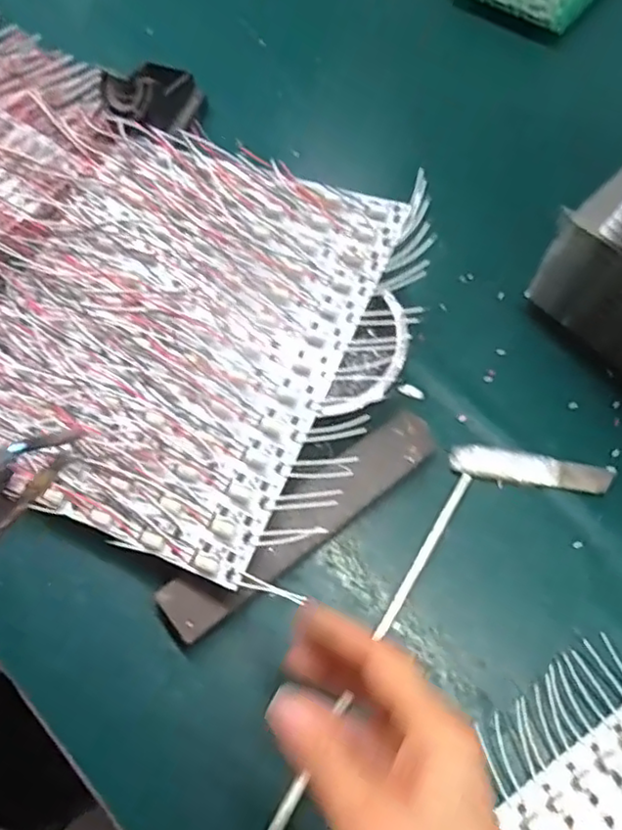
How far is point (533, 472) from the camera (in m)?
0.413
